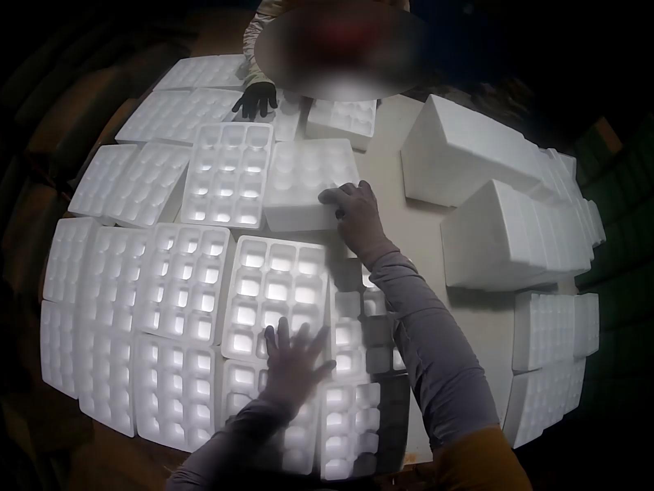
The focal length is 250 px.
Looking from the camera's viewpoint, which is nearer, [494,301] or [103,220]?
[103,220]

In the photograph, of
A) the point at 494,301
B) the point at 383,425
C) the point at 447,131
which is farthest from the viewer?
the point at 494,301

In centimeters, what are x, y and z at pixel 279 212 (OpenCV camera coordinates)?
(-8.8, -6.1, 45.8)

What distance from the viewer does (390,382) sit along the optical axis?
1.405 ft

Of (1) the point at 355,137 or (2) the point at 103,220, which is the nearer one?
(2) the point at 103,220

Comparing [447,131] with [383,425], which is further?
[447,131]

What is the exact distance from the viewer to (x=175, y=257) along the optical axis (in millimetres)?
445

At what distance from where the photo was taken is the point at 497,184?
43.3 centimetres

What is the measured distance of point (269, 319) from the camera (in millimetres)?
488

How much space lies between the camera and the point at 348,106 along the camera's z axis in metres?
0.648

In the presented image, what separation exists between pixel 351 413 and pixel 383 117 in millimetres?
873

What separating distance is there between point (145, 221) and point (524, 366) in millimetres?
1073

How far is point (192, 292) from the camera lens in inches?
16.91

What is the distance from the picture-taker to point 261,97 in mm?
538

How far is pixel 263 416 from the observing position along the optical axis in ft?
0.960

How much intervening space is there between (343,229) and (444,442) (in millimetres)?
326

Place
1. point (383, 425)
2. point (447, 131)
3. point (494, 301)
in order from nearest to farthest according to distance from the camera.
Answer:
point (383, 425)
point (447, 131)
point (494, 301)

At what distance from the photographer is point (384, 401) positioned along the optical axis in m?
0.412

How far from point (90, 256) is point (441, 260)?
0.898 meters

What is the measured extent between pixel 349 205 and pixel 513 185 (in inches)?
16.23

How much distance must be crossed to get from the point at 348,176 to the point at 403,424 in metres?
0.528

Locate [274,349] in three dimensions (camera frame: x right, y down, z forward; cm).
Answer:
(-9.2, 18.8, 41.6)

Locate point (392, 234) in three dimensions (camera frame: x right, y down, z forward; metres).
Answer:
(0.171, -0.029, 0.644)
